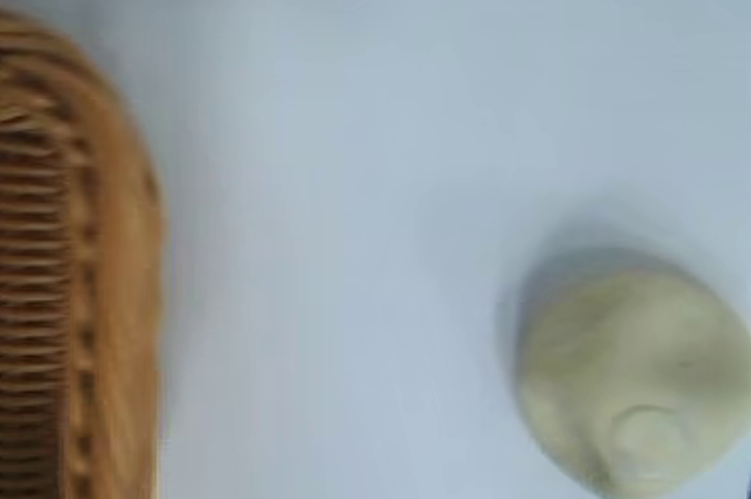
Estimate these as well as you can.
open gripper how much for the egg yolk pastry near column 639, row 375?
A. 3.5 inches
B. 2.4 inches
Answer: B
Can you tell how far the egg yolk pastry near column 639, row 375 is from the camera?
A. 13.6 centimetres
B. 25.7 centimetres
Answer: B
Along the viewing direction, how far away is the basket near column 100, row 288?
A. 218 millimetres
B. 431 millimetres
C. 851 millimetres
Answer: A
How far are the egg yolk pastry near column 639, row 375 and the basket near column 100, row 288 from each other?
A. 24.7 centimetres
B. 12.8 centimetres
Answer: B
